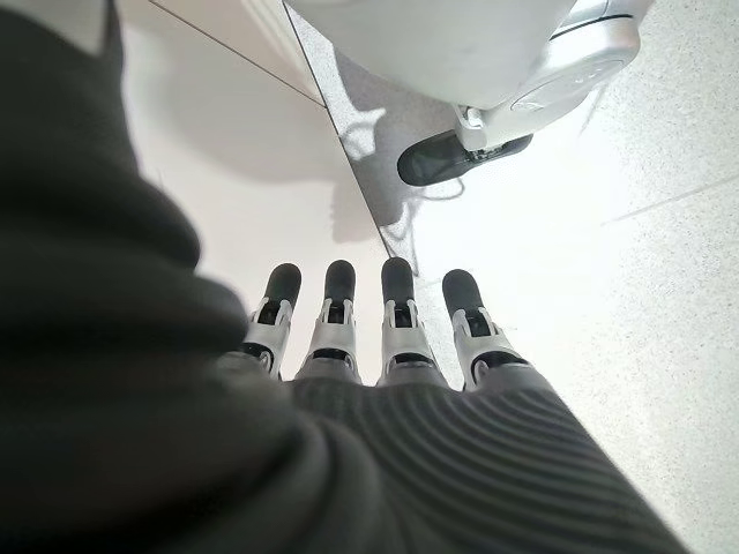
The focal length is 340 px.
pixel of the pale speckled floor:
<646, 264>
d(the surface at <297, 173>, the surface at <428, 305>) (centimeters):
32.3
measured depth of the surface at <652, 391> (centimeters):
48.0
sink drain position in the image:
Sink drain not found
